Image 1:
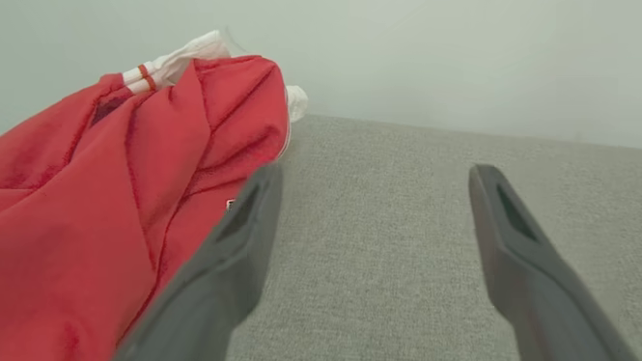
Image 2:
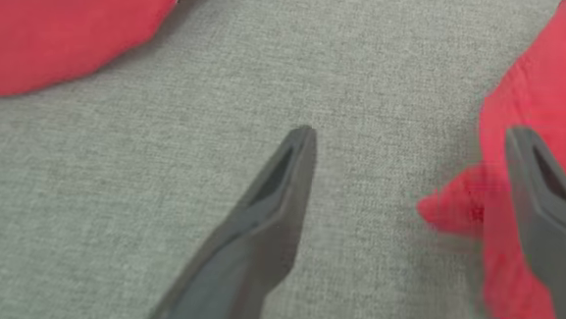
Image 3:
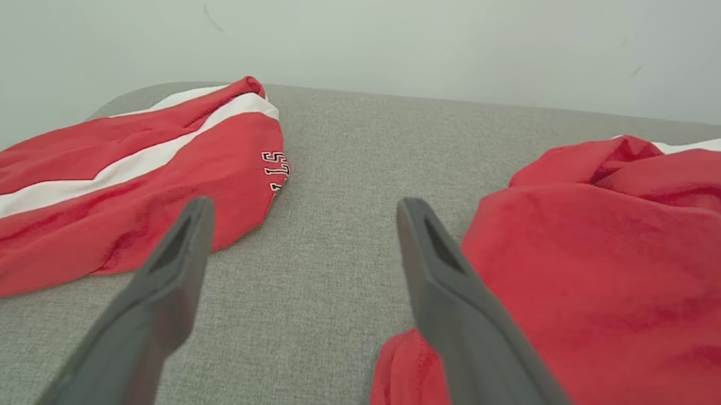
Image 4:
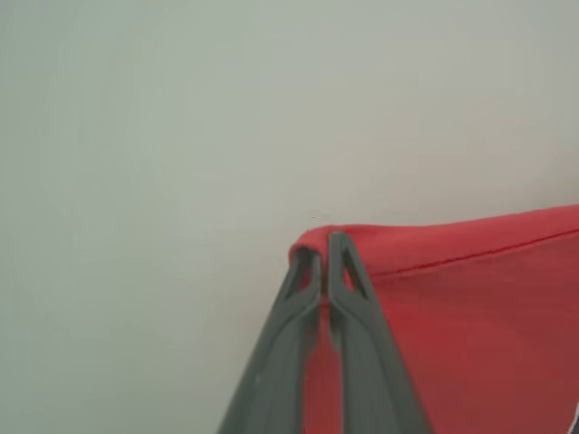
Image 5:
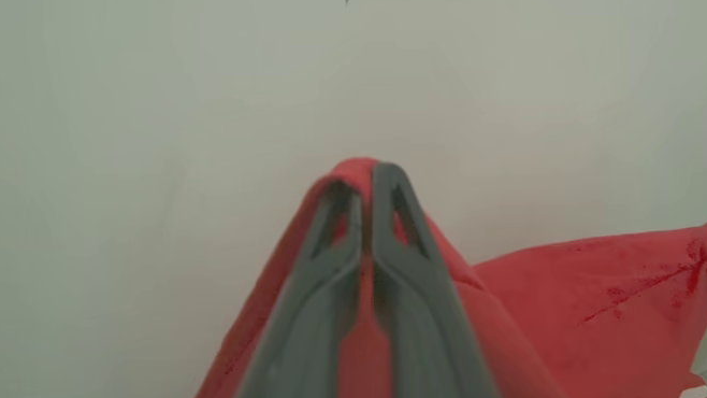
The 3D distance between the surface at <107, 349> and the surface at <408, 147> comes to 18.2 centimetres.
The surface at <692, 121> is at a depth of 38.7 centimetres.
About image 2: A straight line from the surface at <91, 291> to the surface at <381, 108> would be 10.3 centimetres long.
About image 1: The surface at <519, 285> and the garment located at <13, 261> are 18.6 centimetres apart.
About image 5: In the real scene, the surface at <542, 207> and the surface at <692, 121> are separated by 14.8 centimetres, point to point.
